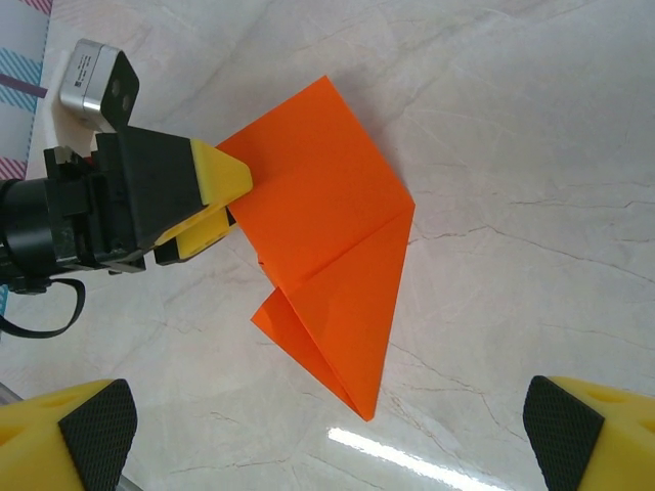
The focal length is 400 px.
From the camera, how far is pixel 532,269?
19.7 cm.
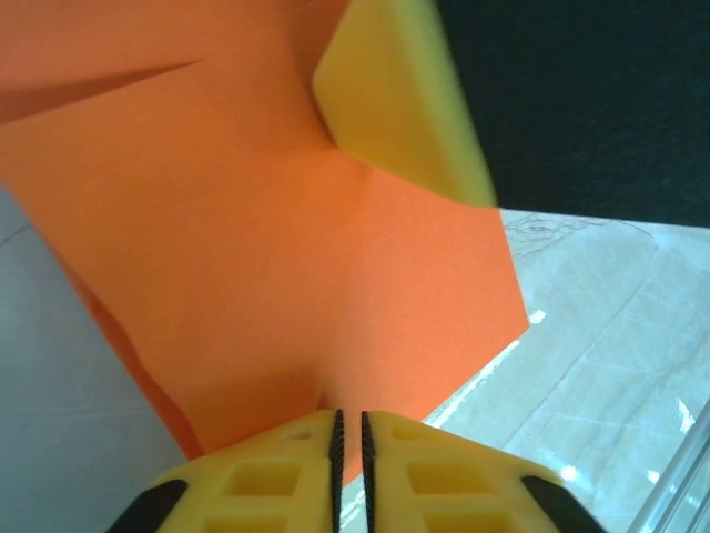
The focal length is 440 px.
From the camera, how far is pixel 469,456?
6.8 cm.
